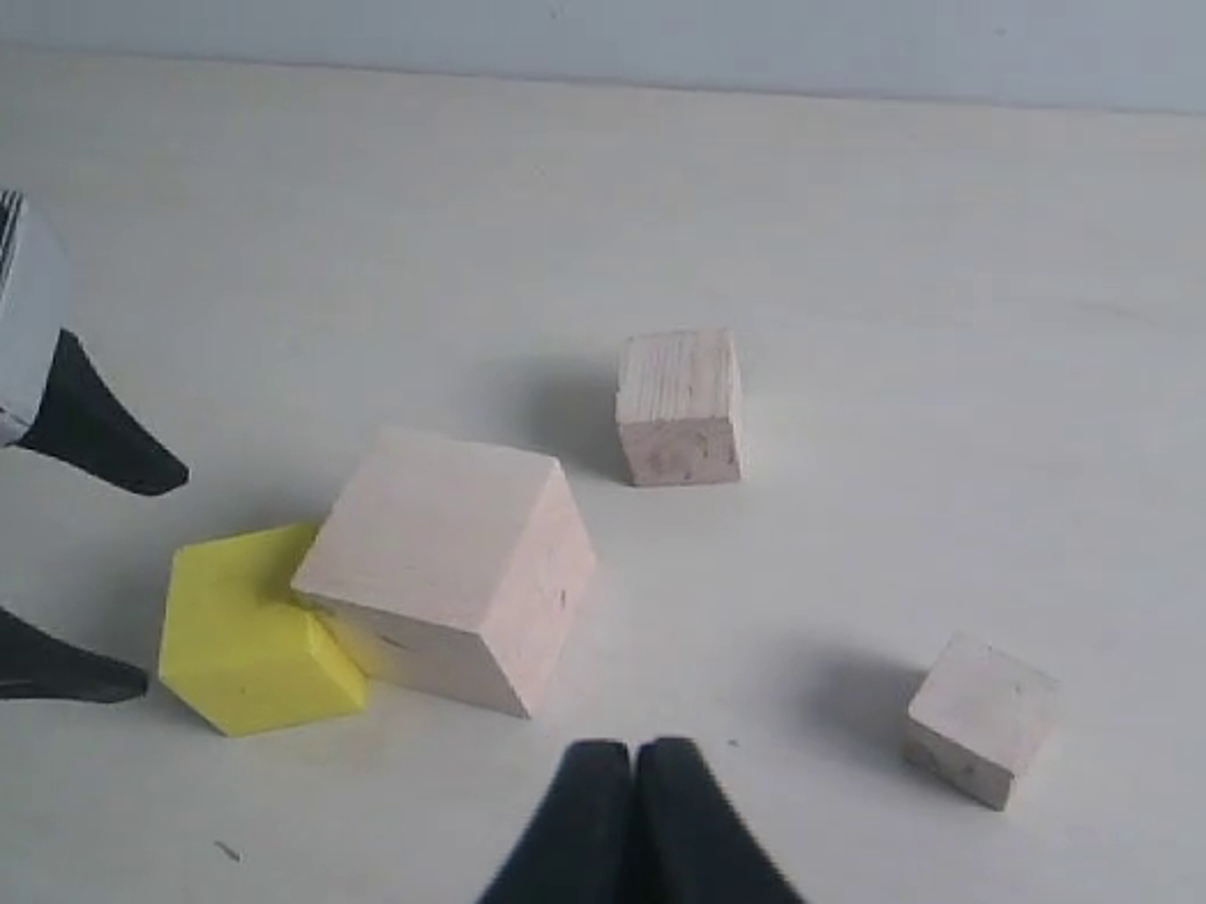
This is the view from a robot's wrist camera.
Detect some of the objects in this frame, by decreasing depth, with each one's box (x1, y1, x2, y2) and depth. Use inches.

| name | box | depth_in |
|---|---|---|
| small pale wooden block | [616, 330, 743, 487] | 18.8 |
| yellow block | [159, 523, 367, 736] | 17.2 |
| small pale wooden block | [295, 431, 597, 717] | 16.4 |
| small pale wooden block | [904, 634, 1058, 809] | 15.2 |

